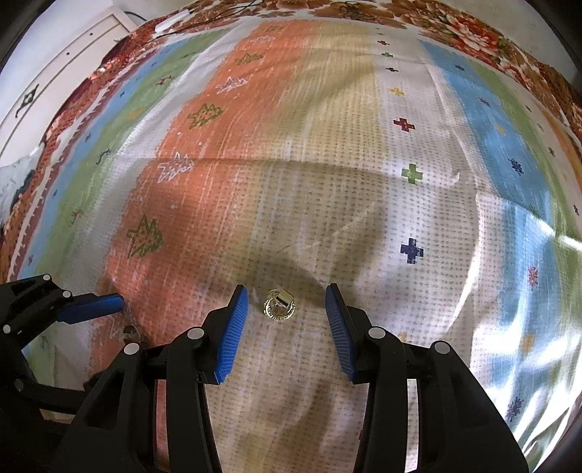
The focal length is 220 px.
pixel 378,70/pixel 182,413 farther from lens = pixel 378,70
camera depth of pixel 255,108 = 18.4 centimetres
pixel 294,400 depth estimate = 10.2 centimetres
range to pixel 382,335 = 7.4 centimetres
distance from pixel 182,413 to pixel 255,108 = 22.2 centimetres
